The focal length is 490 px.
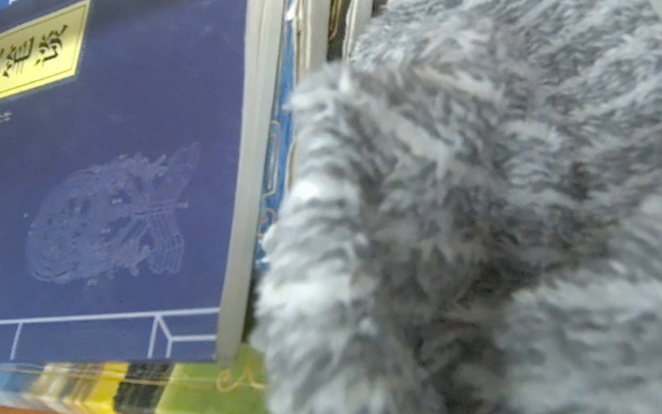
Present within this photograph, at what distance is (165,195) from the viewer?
137 millimetres

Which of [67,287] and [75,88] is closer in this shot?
[67,287]

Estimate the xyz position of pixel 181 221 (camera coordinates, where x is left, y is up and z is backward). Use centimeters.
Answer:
(3.7, -0.3, -13.1)

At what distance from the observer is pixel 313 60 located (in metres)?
0.135

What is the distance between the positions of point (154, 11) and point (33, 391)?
0.357ft

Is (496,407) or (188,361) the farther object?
(188,361)

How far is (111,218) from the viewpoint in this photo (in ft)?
0.473

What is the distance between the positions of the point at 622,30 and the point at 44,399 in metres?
0.173

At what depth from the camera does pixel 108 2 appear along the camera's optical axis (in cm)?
17.9

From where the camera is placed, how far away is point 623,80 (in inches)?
4.06

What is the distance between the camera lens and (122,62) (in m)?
0.164

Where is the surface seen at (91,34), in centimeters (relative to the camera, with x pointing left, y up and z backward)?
(8.2, 5.7, -17.7)

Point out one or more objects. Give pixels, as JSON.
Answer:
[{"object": "cloth", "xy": [536, 172]}]

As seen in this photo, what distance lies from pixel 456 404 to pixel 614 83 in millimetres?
74

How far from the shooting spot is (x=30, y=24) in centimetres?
20.0

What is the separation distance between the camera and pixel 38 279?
5.95 inches

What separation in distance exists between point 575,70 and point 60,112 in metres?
0.160
